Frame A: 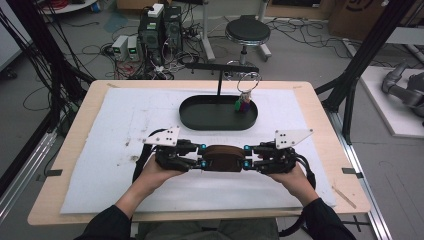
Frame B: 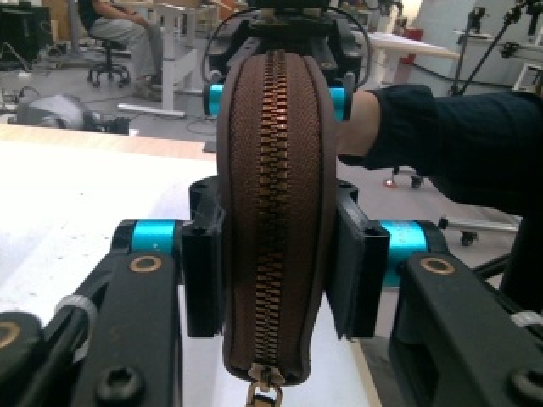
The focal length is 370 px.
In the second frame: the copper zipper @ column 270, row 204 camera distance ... 8.5 centimeters
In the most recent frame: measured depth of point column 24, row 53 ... 325.1 centimeters
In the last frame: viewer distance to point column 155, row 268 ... 6.8 centimeters
